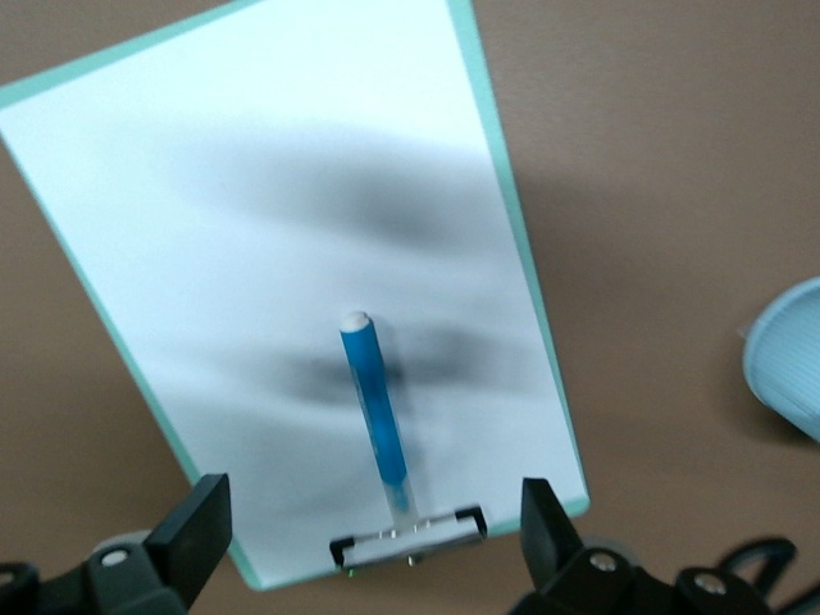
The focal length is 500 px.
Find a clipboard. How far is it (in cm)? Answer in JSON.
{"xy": [254, 172], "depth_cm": 23.5}
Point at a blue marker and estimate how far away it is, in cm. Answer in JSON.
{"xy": [360, 340], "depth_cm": 24.8}
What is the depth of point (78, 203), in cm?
24.0
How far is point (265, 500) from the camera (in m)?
0.295
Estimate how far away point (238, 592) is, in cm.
32.1
